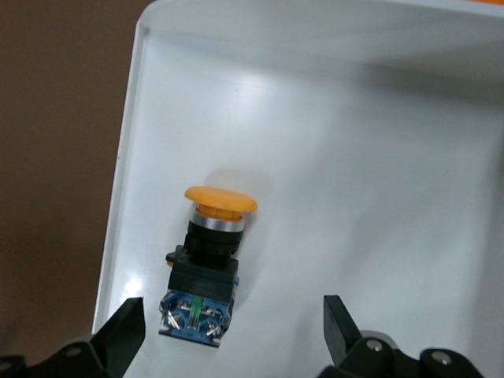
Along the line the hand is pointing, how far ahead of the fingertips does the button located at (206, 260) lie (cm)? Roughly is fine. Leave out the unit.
1
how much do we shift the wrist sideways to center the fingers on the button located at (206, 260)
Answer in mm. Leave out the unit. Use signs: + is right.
-16
